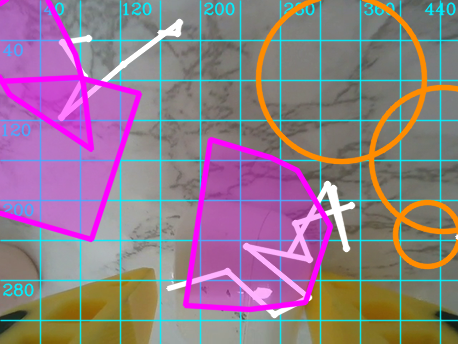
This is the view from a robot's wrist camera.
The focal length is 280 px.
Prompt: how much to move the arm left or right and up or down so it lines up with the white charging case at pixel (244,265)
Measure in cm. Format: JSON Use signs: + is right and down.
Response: {"right_cm": 0.3, "down_cm": -1.4}

